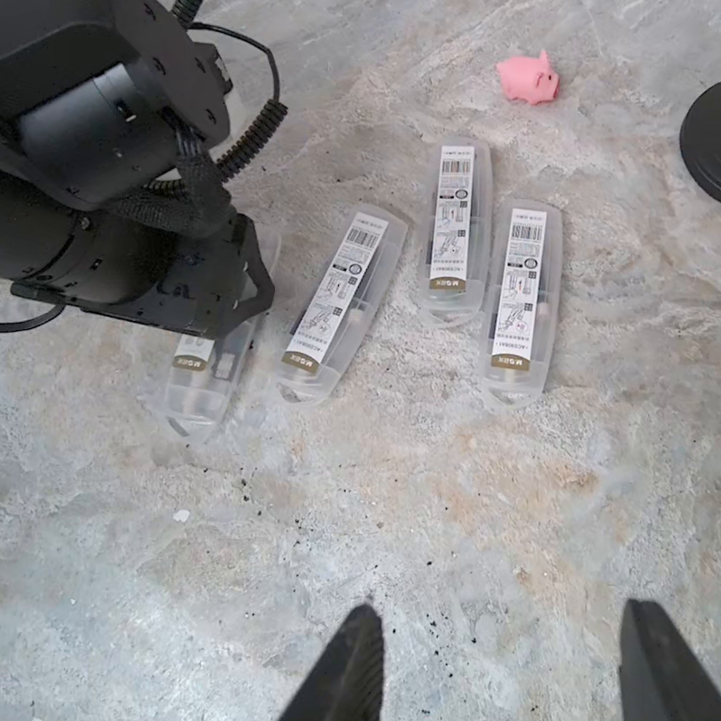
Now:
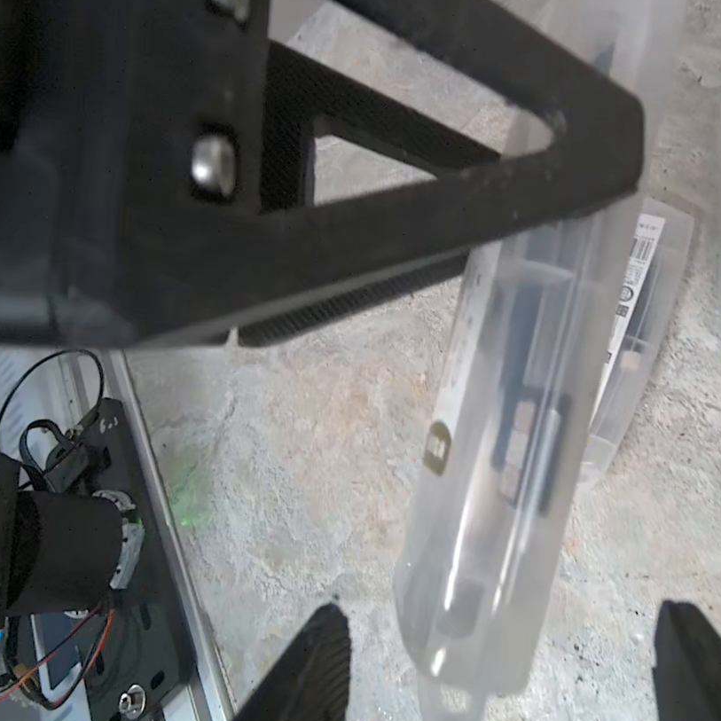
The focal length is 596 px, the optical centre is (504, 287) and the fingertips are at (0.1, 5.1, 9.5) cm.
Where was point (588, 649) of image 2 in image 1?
[306, 521]
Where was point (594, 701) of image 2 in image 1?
[307, 556]
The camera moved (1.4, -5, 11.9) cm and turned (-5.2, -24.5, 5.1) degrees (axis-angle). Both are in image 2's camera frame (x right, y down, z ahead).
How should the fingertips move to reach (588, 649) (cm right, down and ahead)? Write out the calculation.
In image 1: (306, 521)
Lens distortion: small
Without the rotation = (306, 521) rotated by (5.2, 24.5, -5.1) degrees = (587, 457)
Disparity in y = 457 - 649 = -192 px
Pixels from centre = 457 - 287 = 170 px
Depth = (focal length * move down - pixels from centre * move ahead) / disparity = (596 * (-5) - 170 * 11.9) / (-192) = (-2980 - 2023) / (-192) = -5003 / (-192) = 26.1 cm
Right of the camera ~ 3.7 cm
Down from the camera ~ 14.8 cm
From the fingertips = (right, down, depth) - fingertips = (3.7, 14.8, 26.1) - (0.1, 5.1, 9.5) = (3.6, 9.7, 16.6) cm
Would the fingertips close on that exact spot? no
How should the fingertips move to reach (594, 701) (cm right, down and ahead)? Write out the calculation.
In image 1: (307, 556)
Lens distortion: small
Without the rotation = (307, 556) rotated by (5.2, 24.5, -5.1) degrees = (591, 488)
Disparity in y = 488 - 701 = -213 px
Pixels from centre = 488 - 287 = 201 px
Depth = (focal length * move down - pixels from centre * move ahead) / disparity = (596 * (-5) - 201 * 11.9) / (-213) = (-2980 - 2391.9) / (-213) = -5371.9 / (-213) = 25.2 cm
Right of the camera ~ 3.8 cm
Down from the camera ~ 16.3 cm
From the fingertips = (right, down, depth) - fingertips = (3.8, 16.3, 25.2) - (0.1, 5.1, 9.5) = (3.7, 11.2, 15.7) cm
Would the fingertips close on that exact spot? no
